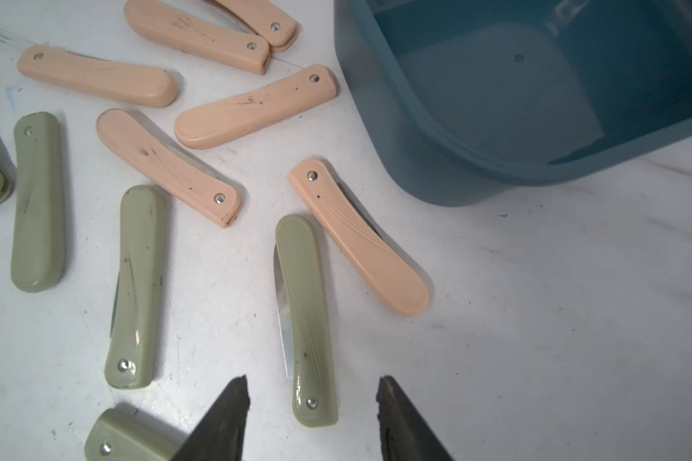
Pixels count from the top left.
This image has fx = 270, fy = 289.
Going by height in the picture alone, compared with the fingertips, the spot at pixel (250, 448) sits lower.
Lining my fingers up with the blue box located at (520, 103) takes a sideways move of 0.13 metres right.
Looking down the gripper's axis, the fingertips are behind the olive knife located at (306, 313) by 0.04 metres.
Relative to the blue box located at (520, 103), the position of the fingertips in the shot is lower.
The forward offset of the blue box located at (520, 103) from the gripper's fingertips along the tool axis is 0.12 metres.
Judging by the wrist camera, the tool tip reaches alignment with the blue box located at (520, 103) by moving up.
